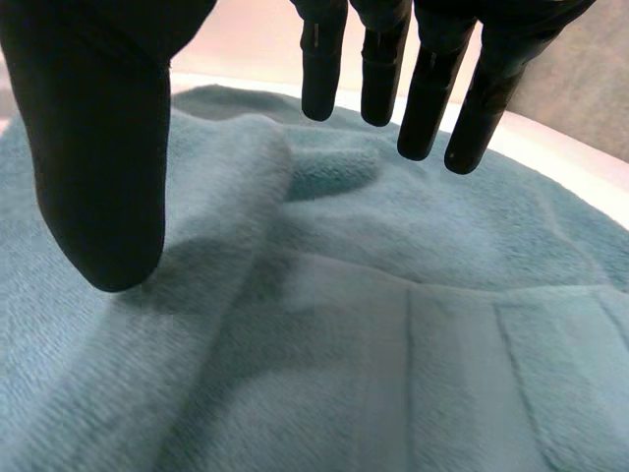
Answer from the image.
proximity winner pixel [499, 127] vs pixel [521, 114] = pixel [499, 127]
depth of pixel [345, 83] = 617 millimetres
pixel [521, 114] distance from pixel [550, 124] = 64 millimetres
